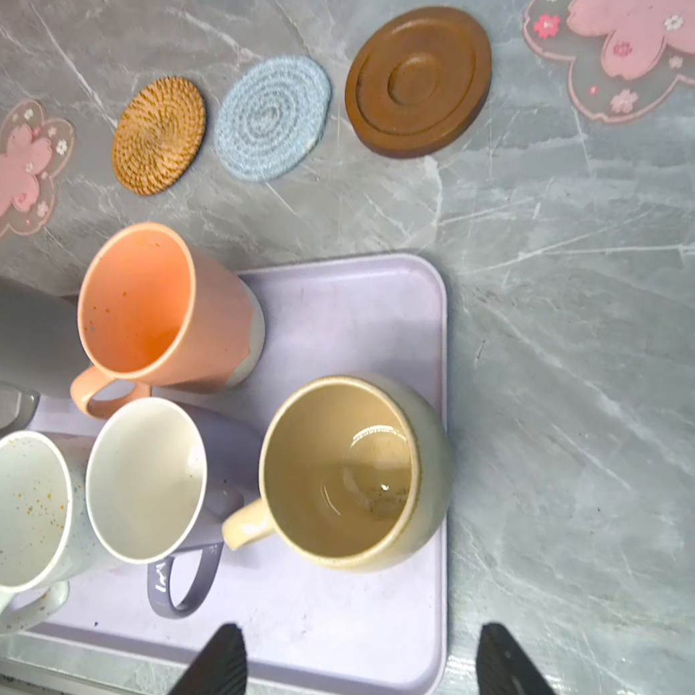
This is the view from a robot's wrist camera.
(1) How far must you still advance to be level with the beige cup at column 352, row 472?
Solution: 18.6 cm.
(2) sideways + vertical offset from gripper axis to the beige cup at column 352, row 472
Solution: 0.2 cm left, 9.6 cm down.
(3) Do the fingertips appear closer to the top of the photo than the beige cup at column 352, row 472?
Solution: No.
